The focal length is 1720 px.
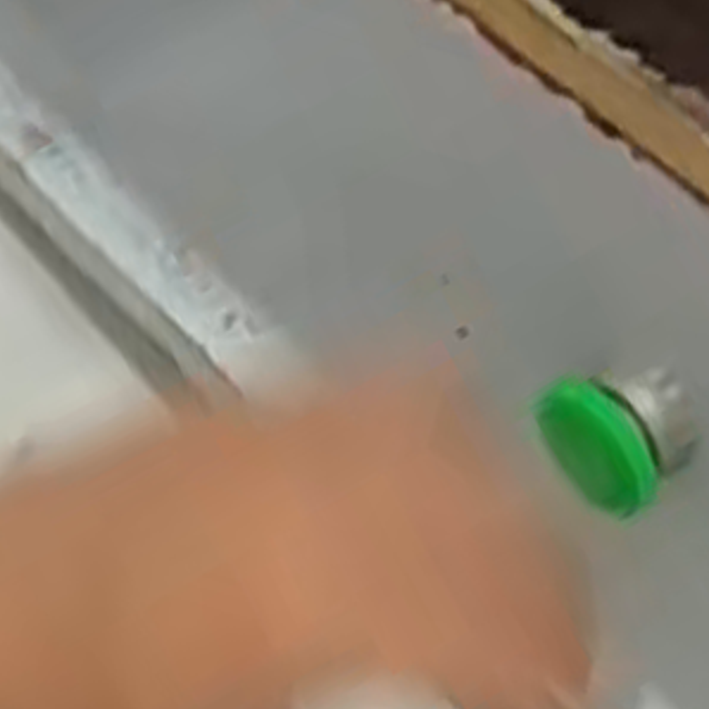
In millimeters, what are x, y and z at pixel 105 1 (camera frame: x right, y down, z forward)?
(-105, -149, 734)

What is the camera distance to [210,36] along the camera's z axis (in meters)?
0.735

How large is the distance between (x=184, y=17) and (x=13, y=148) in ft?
0.329

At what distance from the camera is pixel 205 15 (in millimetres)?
733

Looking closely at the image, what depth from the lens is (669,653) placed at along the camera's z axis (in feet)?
1.675

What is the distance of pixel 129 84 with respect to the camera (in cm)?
74.5

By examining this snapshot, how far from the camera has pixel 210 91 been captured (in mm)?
739

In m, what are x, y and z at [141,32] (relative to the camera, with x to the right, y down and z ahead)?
(-0.090, -0.137, 0.737)

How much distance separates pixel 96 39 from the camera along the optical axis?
2.426 feet

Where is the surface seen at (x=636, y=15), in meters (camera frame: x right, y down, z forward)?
(0.064, -0.078, 0.390)

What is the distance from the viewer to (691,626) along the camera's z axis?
509 mm

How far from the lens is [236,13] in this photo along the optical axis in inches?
28.75

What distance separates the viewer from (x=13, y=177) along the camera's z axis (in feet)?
2.224
